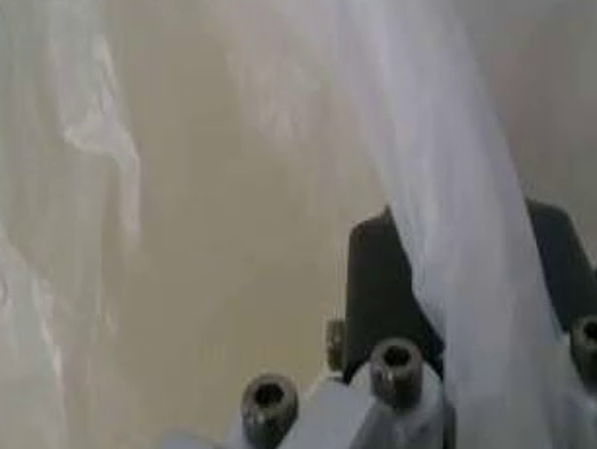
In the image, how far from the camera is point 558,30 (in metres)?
0.346

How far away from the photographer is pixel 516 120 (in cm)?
38.4

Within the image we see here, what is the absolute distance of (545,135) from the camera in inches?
15.28

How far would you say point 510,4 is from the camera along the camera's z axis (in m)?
0.341
